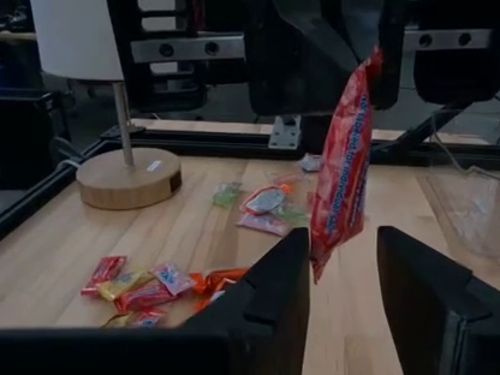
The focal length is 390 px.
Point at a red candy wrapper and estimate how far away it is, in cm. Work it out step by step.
Location: (340, 191)
Endpoints: (322, 163), (367, 168)
Apparent size = √((367 - 322)² + (168 - 163)²) = 45 px
Physical size ≈ 1.2 cm
Depth = focal length · physical size / apparent size = 390 · 1.2 / 45 = 10.4 cm
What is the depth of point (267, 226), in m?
0.489
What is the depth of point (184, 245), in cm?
44.9
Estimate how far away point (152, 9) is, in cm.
17.7
